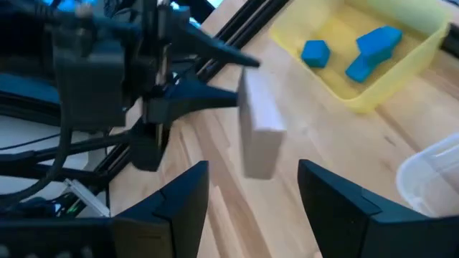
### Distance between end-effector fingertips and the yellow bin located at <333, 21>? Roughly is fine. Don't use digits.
three hundred sixty-four millimetres

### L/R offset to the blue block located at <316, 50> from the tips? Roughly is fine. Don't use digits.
right: one hundred eleven millimetres

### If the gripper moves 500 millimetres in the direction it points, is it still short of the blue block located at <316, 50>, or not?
nope

